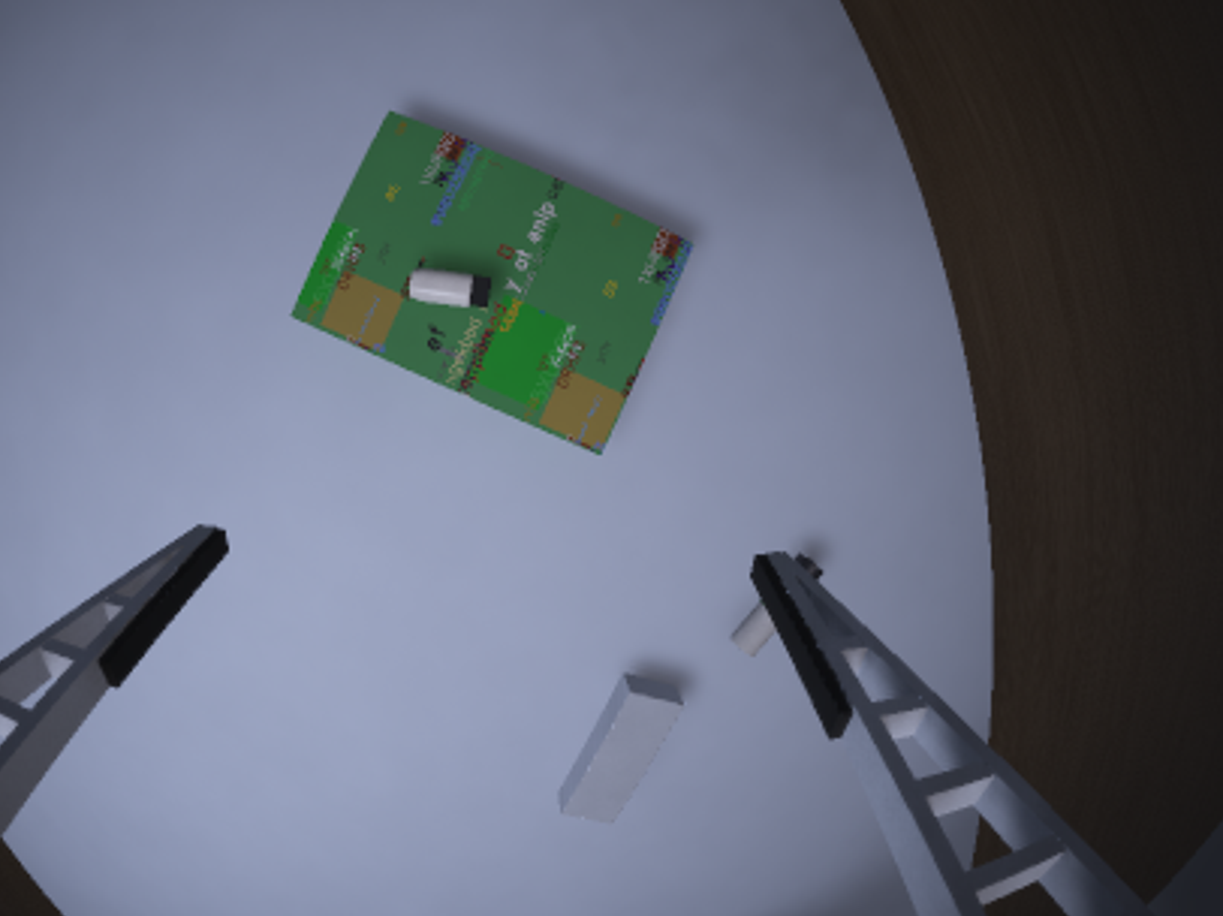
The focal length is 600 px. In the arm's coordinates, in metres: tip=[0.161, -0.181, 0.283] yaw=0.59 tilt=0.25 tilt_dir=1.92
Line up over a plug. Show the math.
Plug: at (450, 287)
Spot straight below the gripper: (497, 422)
Error right in the picture ≈ -0.025 m
Error up in the picture ≈ 0.071 m
Picture right, in the arm's axes = (cos(yaw), sin(yaw)) = (cos(0.59), sin(0.59)) = (0.831, 0.556)
Picture up, in the arm's axes = (-sin(yaw), cos(yaw)) = (-0.556, 0.831)
Move = error right × picture right + error up × picture up = -0.025 × (0.831, 0.556) + 0.071 × (-0.556, 0.831) = (-0.060, 0.045) m
New position = tip + move = (0.161, -0.181) + (-0.060, 0.045) = (0.101, -0.136) m
Length of the move = √((-0.060)² + 0.045²) = 0.075 m
Lined up to begin with (within 0.02 m)? 0.075 ≥ 0.02, so no
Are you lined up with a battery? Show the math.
Battery: at (757, 619)
Spot straight below the gripper: (497, 422)
Error right in the picture ≈ 0.163 m
Error up in the picture ≈ -0.118 m
Picture right, in the arm's axes = (cos(yaw), sin(yaw)) = (cos(0.59), sin(0.59)) = (0.831, 0.556)
Picture up, in the arm's axes = (-sin(yaw), cos(yaw)) = (-0.556, 0.831)
Move = error right × picture right + error up × picture up = 0.163 × (0.831, 0.556) + (-0.118) × (-0.556, 0.831) = (0.201, -0.007) m
New position = tip + move = (0.161, -0.181) + (0.201, -0.007) = (0.362, -0.188) m
Length of the move = √(0.201² + (-0.007)²) = 0.201 m
Lined up (within 0.02 m)? 0.201 ≥ 0.02, so no
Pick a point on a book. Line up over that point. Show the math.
Book: at (534, 257)
Spot straight below the gripper: (497, 422)
Error right in the picture ≈ 0.017 m
Error up in the picture ≈ 0.090 m
Picture right, in the arm's axes = (cos(yaw), sin(yaw)) = (cos(0.59), sin(0.59)) = (0.831, 0.556)
Picture up, in the arm's axes = (-sin(yaw), cos(yaw)) = (-0.556, 0.831)
Move = error right × picture right + error up × picture up = 0.017 × (0.831, 0.556) + 0.090 × (-0.556, 0.831) = (-0.036, 0.084) m
New position = tip + move = (0.161, -0.181) + (-0.036, 0.084) = (0.125, -0.097) m
Length of the move = √((-0.036)² + 0.084²) = 0.091 m
Lined up to begin with (within 0.02 m)? 0.091 ≥ 0.02, so no
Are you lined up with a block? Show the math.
Block: at (619, 748)
Spot straight below the gripper: (497, 422)
Error right in the picture ≈ 0.080 m
Error up in the picture ≈ -0.204 m
Picture right, in the arm's axes = (cos(yaw), sin(yaw)) = (cos(0.59), sin(0.59)) = (0.831, 0.556)
Picture up, in the arm's axes = (-sin(yaw), cos(yaw)) = (-0.556, 0.831)
Move = error right × picture right + error up × picture up = 0.080 × (0.831, 0.556) + (-0.204) × (-0.556, 0.831) = (0.180, -0.125) m
New position = tip + move = (0.161, -0.181) + (0.180, -0.125) = (0.341, -0.306) m
Length of the move = √(0.180² + (-0.125)²) = 0.219 m
Lined up (within 0.02 m)? 0.219 ≥ 0.02, so no
